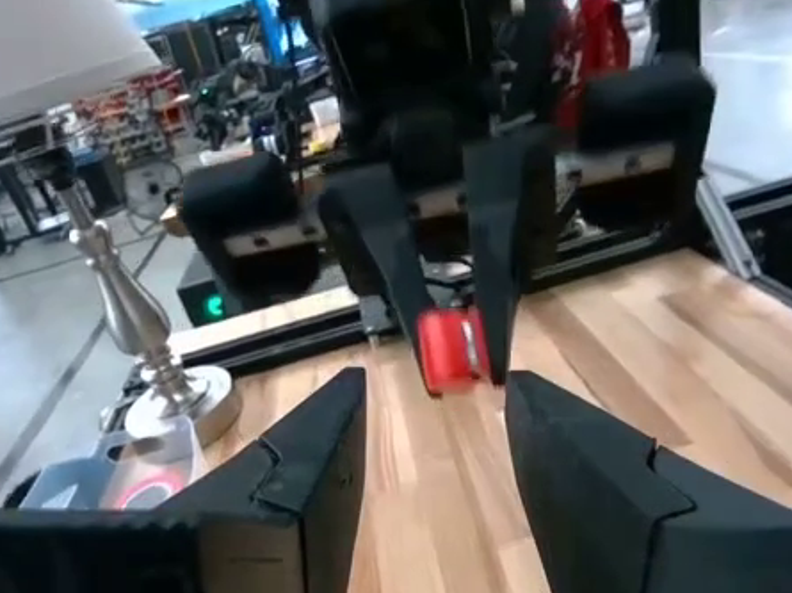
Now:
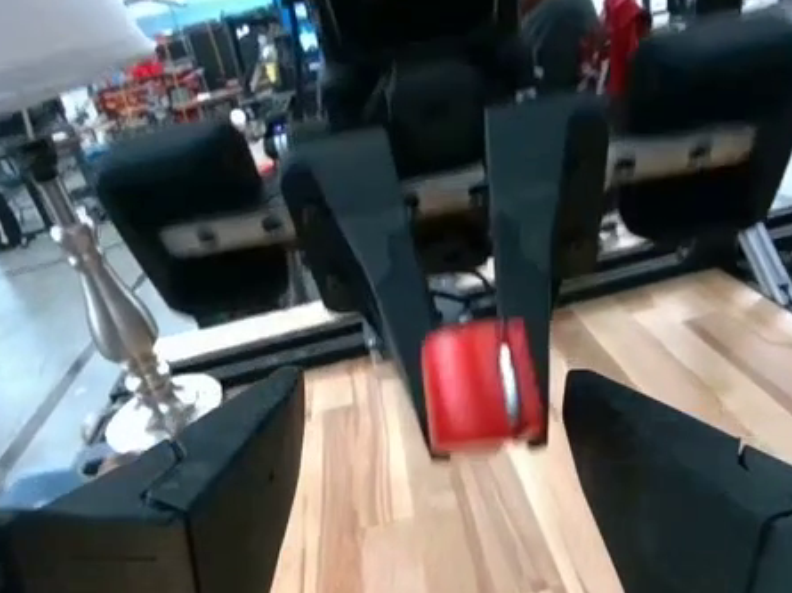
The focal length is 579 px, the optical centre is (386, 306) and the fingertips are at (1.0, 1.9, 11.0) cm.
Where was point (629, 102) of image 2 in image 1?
[577, 125]
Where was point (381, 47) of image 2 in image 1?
[384, 89]
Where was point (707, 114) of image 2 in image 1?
[635, 135]
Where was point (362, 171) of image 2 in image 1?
[374, 194]
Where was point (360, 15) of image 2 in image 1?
[367, 73]
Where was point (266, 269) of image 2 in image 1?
[299, 258]
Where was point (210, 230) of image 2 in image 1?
[263, 237]
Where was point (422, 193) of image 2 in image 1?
[421, 202]
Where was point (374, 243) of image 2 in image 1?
[385, 246]
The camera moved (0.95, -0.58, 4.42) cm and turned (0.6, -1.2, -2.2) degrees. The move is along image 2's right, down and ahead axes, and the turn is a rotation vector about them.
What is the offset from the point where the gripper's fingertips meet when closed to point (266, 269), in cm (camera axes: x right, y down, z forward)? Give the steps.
In image 1: (299, 258)
Lens distortion: small
With the camera's turn undone = (299, 258) rotated by (-0.6, 1.2, 2.2) degrees = (313, 261)
Disparity in x = 313 - 266 = 47 px
Pixels from centre = 313 - 386 = -73 px
Depth = (focal length * move right - pixels from centre * move ahead) / disparity = (579 * 0.95 - (-73) * 4.42) / 47 = (550.05 - (-322.66)) / 47 = 872.71 / 47 = 18.6 cm
Right of the camera = (x - centre x) * depth / focal length = (266 - 386) * 18.6 / 579 = -3.9 cm
Down from the camera = (y - centre y) * depth / focal length = (269 - 306) * 18.6 / 579 = -1.2 cm
Offset = (right, down, depth) - fingertips = (-3.9, -1.2, 18.6) - (1.0, 1.9, 11.0) = (-4.9, -3.1, 7.6) cm
If I closed now, would that point be between the fingertips? no
